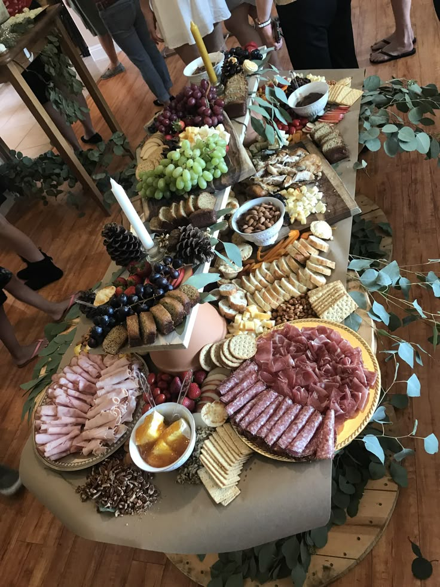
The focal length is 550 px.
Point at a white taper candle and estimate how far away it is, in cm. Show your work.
Pixel: (131, 215)
Edges: (110, 178), (150, 248)
Span in pixels = √((150 - 110)² + (248 - 178)²) = 81 px
Actual span ≈ 17.9 cm
Distance = focal length × actual span / span in pixels = 550 × 17.9 / 81 = 121.5 cm
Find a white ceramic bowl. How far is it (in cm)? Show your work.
Pixel: (166, 415)
Edges: (142, 470), (184, 407)
Span in pixels = √((184 - 142)² + (470 - 407)²) = 76 px
Actual span ≈ 16.4 cm
Distance = focal length × actual span / span in pixels = 550 × 16.4 / 76 = 118.7 cm
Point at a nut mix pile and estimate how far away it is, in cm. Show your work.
Pixel: (119, 487)
Edges: (86, 480), (158, 495)
Span in pixels = √((158 - 86)² + (495 - 480)²) = 74 px
Actual span ≈ 16.1 cm
Distance = focal length × actual span / span in pixels = 550 × 16.1 / 74 = 119.7 cm
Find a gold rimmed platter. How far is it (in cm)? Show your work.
Pixel: (361, 415)
Edges: (308, 459), (356, 332)
Span in pixels = √((356 - 308)² + (459 - 332)²) = 136 px
Actual span ≈ 29.3 cm
Distance = focal length × actual span / span in pixels = 550 × 29.3 / 136 = 118.5 cm
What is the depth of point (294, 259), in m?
1.51
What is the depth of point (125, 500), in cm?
118.3
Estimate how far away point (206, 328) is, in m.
1.35
